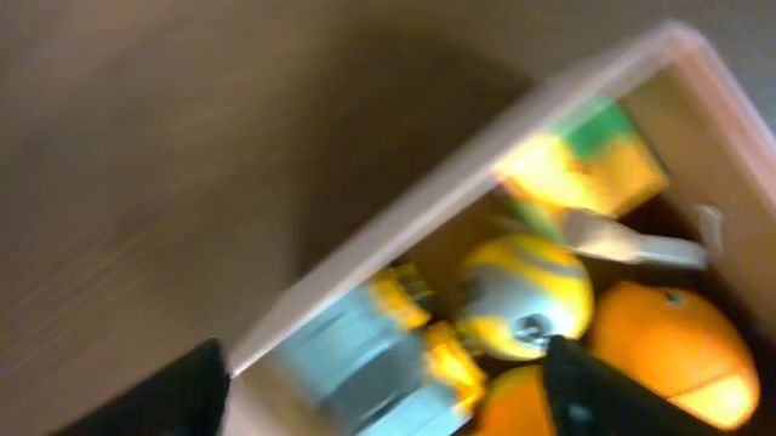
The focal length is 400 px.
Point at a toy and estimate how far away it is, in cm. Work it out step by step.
Location: (526, 284)
Edges: (465, 292), (591, 302)
Apparent size = sqrt((591 - 465)^2 + (302 - 292)^2) = 126 px
True size: about 5.8 cm
Distance from the camera = focal length * true size / apparent size = 400 * 5.8 / 126 = 18.4 cm
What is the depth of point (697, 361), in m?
0.169
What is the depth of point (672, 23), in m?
0.195
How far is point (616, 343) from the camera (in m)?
0.188
